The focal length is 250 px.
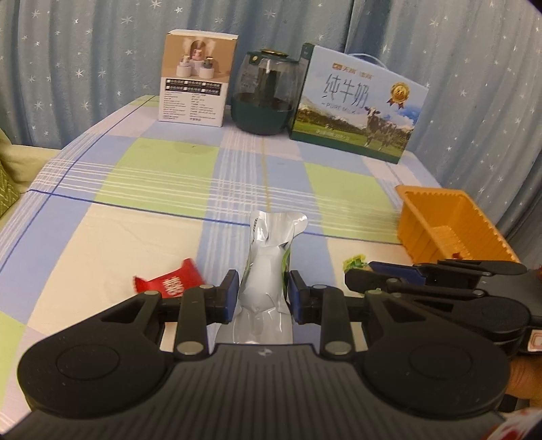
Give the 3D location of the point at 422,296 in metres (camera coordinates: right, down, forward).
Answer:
(0.094, 0.049, 0.124)

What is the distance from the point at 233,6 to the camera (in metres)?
0.488

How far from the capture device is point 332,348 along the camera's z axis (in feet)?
0.197

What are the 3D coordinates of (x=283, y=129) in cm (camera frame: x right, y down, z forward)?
(4.2, -18.8, 53.9)

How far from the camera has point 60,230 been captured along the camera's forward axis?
22.2 centimetres

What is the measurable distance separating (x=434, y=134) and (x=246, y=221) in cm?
77.4

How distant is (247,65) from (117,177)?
30.3 centimetres

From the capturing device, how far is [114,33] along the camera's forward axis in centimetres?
49.2

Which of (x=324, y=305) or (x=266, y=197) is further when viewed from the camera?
(x=266, y=197)

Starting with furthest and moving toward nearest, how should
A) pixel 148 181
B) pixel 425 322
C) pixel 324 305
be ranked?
pixel 148 181
pixel 324 305
pixel 425 322

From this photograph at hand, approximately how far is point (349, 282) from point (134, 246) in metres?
0.211

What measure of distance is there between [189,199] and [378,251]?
0.254 m

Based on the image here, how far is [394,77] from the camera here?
0.414 metres

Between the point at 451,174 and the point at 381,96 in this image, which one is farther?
the point at 451,174

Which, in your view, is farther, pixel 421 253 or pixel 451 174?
pixel 451 174

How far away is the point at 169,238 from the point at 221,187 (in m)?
0.111

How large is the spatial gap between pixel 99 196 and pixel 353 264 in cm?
30.4

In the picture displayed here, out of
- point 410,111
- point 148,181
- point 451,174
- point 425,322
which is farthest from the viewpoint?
point 451,174

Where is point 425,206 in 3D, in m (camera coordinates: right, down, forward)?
(0.251, -0.013, 0.337)

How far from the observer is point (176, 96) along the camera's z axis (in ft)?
1.428

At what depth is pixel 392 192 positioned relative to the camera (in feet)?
1.426

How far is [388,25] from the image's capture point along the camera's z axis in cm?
46.5

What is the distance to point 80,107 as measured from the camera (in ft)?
2.051
